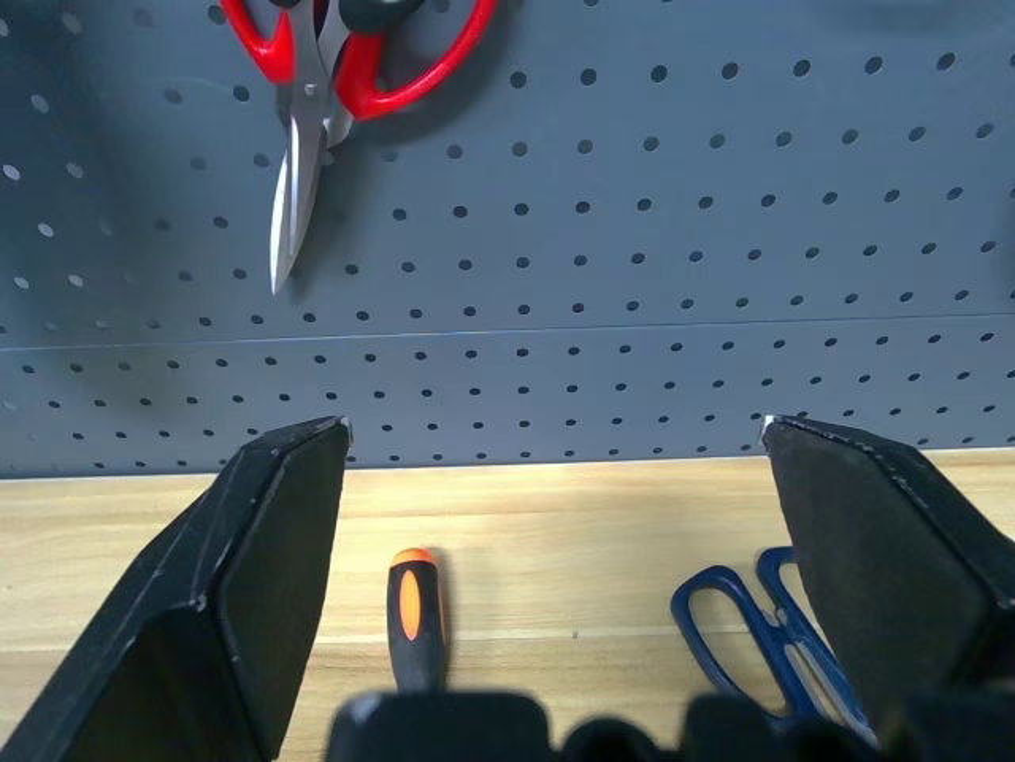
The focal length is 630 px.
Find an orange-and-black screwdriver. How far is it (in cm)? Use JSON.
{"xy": [417, 635], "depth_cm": 25.7}
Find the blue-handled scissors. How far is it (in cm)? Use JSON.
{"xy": [787, 631], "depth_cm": 26.4}
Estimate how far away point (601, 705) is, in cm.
25.0
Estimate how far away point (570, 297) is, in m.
0.272
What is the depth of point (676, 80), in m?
0.209
